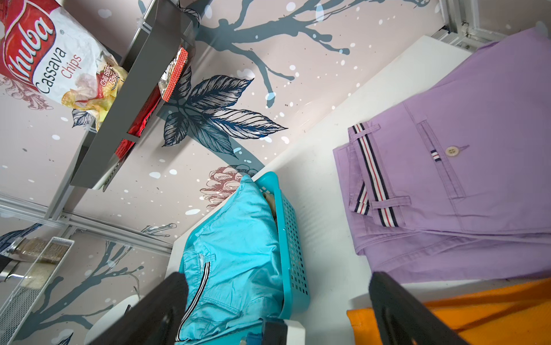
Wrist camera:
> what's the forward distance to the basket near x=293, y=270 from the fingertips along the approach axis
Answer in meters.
The axial distance from the jaws to the basket near x=293, y=270 is 0.143 m.
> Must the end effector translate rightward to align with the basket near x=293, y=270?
Yes.
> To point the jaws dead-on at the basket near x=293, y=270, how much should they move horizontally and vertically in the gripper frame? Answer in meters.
The alignment correction needed for the basket near x=293, y=270 in the tool frame is 0.026 m right and 0.175 m down.
